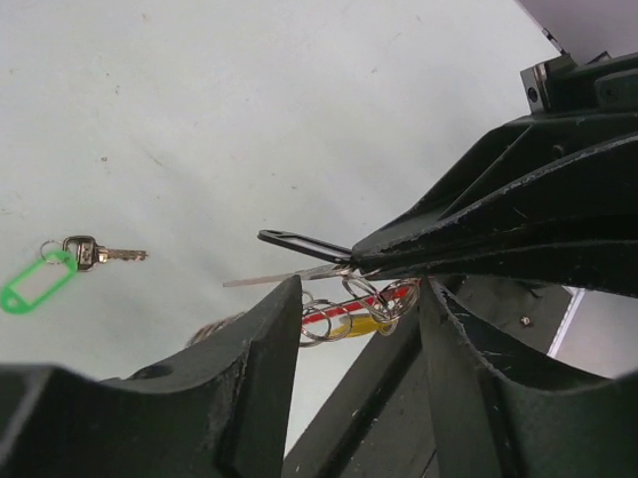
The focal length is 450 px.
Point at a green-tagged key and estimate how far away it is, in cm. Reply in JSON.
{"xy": [54, 271], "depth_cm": 29.6}
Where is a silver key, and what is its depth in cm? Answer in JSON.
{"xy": [89, 254], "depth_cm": 30.6}
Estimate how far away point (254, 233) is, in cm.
36.2
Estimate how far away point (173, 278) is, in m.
0.327
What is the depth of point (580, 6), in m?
0.619
